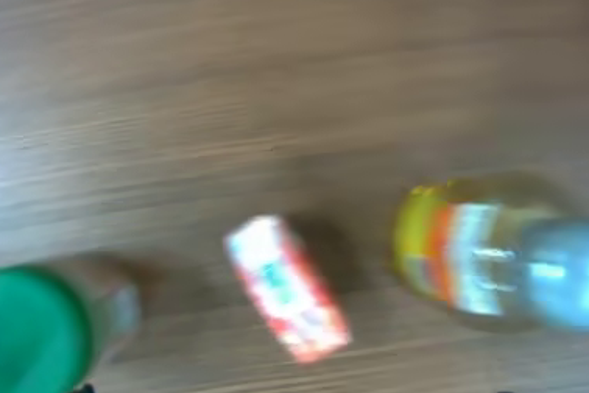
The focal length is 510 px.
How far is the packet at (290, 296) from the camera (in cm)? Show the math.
True size ≈ 7.6 cm
Endpoints: (247, 222), (326, 357)
Size in pixels = √((326 − 247)² + (357 − 222)²) = 156 px
Depth = focal length × true size ÷ size in pixels = 510 × 7.6 ÷ 156 = 24.8 cm
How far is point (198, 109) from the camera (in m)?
0.294
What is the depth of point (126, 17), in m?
0.293
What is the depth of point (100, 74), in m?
0.294
